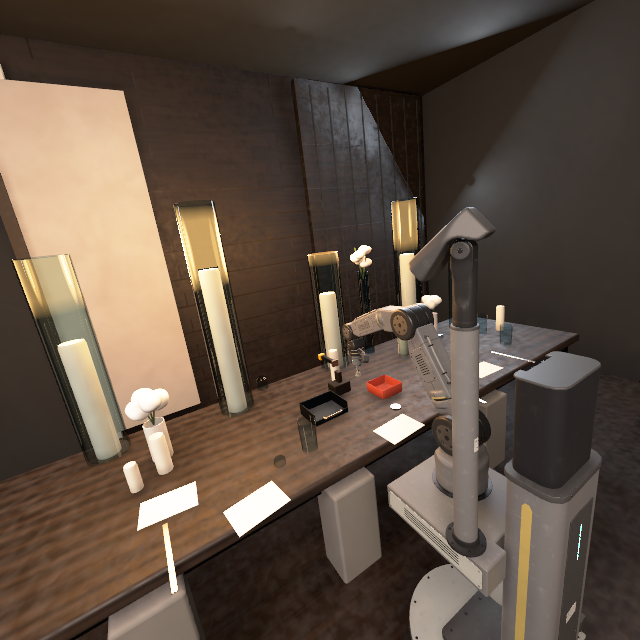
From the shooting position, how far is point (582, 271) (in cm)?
285.9

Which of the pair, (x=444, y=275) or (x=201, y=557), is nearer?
(x=201, y=557)

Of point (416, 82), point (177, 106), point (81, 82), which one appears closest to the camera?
point (81, 82)

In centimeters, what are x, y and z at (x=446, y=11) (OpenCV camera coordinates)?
(92.7, -226.1, 230.6)

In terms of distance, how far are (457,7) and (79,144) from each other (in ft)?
9.367

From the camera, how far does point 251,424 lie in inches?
57.44

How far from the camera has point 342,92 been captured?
3143 millimetres

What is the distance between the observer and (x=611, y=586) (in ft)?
4.274

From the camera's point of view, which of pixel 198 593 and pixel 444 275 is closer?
pixel 198 593

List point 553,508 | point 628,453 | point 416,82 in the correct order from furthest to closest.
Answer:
point 416,82, point 628,453, point 553,508

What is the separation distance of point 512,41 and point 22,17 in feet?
12.134

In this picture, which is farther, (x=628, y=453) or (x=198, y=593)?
(x=628, y=453)

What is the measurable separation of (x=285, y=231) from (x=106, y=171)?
150.1cm

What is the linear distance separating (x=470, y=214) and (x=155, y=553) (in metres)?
1.158

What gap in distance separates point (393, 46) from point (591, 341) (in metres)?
3.169

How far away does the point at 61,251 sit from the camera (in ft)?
7.237

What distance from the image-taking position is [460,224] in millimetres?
539

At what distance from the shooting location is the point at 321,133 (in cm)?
309.7

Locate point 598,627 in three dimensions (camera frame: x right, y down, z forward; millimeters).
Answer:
(1047, 1156, 1183)

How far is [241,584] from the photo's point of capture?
1.492m

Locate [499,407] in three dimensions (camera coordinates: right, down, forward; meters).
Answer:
(0.866, 0.422, 1.518)

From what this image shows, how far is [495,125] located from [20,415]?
4.822m

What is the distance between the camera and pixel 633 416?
90.01 inches
